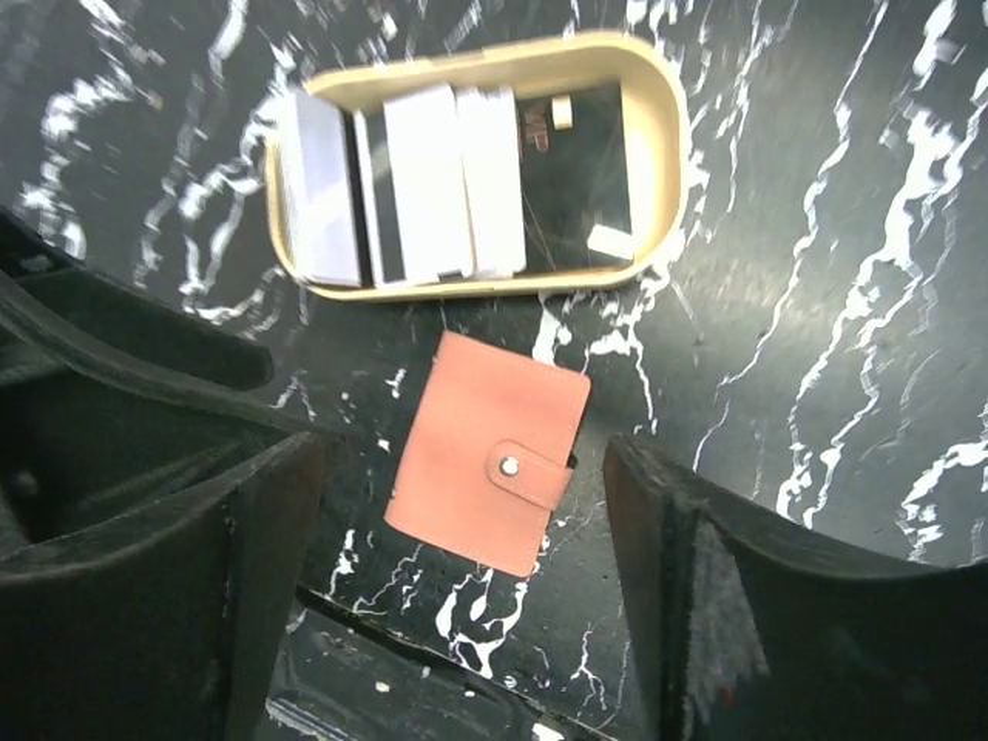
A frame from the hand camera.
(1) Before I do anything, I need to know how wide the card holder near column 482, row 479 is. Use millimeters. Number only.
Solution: 81
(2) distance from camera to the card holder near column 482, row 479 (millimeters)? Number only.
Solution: 295
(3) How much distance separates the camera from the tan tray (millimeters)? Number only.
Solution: 264
